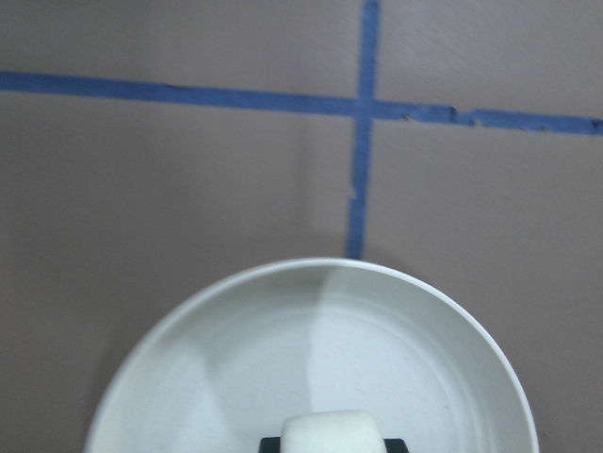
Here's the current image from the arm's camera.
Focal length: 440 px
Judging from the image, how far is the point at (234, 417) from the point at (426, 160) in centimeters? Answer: 16.9
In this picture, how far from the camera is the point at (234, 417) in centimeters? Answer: 22.7
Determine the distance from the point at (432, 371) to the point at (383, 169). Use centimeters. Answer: 11.0
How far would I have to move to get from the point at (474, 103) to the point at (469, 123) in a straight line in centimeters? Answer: 1.1
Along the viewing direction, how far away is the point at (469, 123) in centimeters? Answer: 23.7
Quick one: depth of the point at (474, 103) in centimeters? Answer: 23.8
